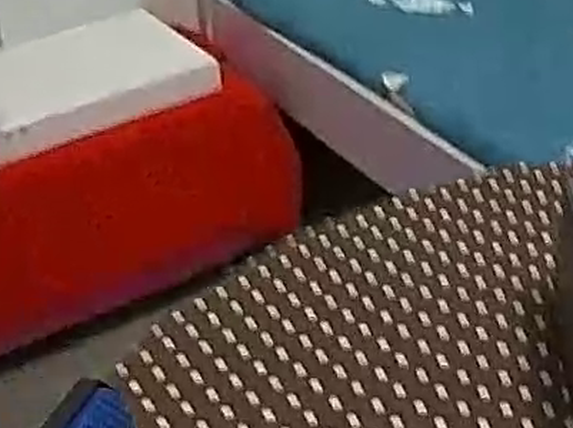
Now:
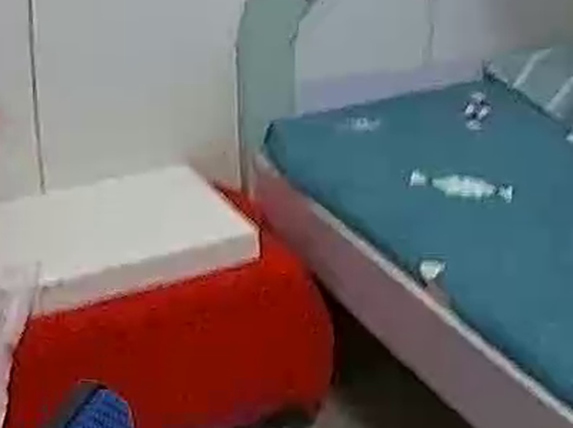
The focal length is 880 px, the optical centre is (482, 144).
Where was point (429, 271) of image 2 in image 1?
[391, 82]
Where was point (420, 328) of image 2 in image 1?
[385, 140]
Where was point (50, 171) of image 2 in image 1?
[7, 27]
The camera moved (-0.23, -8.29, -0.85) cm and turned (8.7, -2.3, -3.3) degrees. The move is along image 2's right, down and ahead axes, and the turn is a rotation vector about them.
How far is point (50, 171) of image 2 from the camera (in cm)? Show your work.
Same point in image 1: (7, 27)
Lens distortion: too large to triangulate
Depth ≈ 136.5 cm
